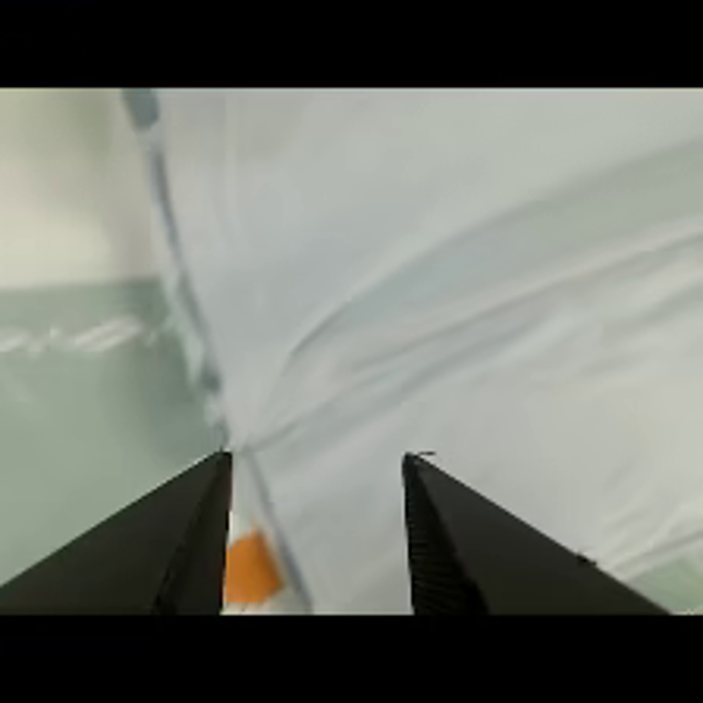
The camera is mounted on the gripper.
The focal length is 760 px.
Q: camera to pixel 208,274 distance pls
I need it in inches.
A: About 9.5 inches
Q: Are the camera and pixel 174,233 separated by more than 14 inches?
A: No
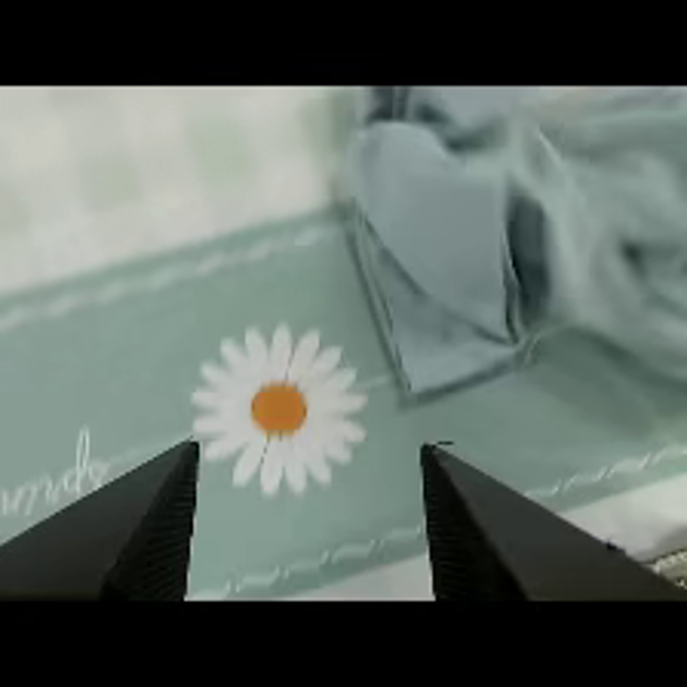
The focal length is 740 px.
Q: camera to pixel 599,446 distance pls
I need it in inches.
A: About 20.8 inches
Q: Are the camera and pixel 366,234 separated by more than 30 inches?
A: No
